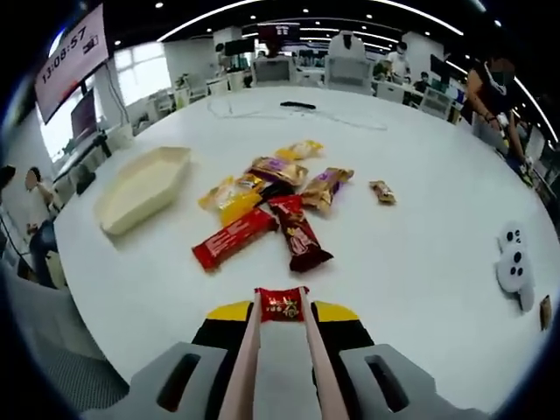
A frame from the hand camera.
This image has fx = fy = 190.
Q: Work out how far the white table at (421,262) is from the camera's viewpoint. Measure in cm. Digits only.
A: 15.0
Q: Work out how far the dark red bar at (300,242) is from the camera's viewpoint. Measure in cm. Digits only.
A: 16.2
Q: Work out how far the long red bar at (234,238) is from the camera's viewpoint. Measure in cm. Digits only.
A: 16.9
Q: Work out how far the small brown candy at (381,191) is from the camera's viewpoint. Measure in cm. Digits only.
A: 21.4
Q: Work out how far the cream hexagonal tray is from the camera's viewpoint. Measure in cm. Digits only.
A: 25.9
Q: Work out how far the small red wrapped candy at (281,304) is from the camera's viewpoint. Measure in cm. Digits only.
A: 13.1
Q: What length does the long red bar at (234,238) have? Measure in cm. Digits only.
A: 8.6
